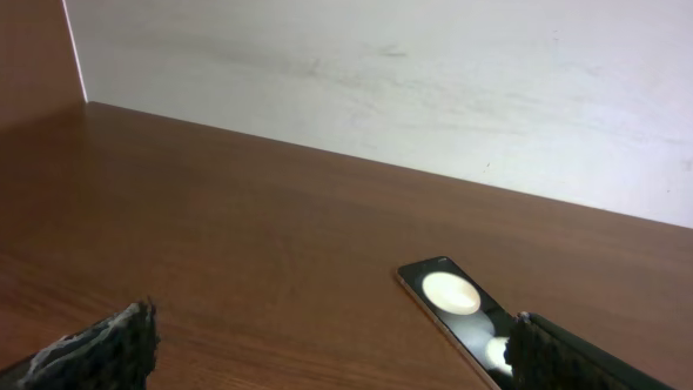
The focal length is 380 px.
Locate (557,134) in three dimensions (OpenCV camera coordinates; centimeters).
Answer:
(30.9, -8.9, 56.2)

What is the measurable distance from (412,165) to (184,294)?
0.407 m

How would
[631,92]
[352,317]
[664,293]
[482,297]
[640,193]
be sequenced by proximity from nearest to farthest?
[352,317] < [482,297] < [664,293] < [631,92] < [640,193]

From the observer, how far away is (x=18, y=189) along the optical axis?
414 millimetres

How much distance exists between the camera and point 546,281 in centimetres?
42.0

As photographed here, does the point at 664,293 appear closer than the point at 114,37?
Yes

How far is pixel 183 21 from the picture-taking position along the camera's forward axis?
57.4 centimetres

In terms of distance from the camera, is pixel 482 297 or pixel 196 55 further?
pixel 196 55

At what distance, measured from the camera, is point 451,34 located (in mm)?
526

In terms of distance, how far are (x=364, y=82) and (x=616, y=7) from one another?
1.093 ft

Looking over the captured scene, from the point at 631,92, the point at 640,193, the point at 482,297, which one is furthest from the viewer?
the point at 640,193

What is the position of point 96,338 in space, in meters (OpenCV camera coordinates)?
(-0.050, 0.029, 0.074)

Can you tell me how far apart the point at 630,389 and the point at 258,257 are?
34.7cm

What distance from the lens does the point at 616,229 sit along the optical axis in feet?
1.809

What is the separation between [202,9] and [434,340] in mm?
547

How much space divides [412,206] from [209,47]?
0.394 meters

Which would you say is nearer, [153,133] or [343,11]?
[343,11]

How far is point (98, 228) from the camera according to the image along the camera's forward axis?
378mm

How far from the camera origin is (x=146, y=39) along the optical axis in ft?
1.956

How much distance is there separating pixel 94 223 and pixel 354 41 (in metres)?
0.403

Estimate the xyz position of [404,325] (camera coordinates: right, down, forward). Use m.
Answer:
(0.050, 0.114, 0.332)

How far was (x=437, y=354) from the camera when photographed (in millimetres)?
311

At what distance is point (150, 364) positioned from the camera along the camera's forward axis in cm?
9.3
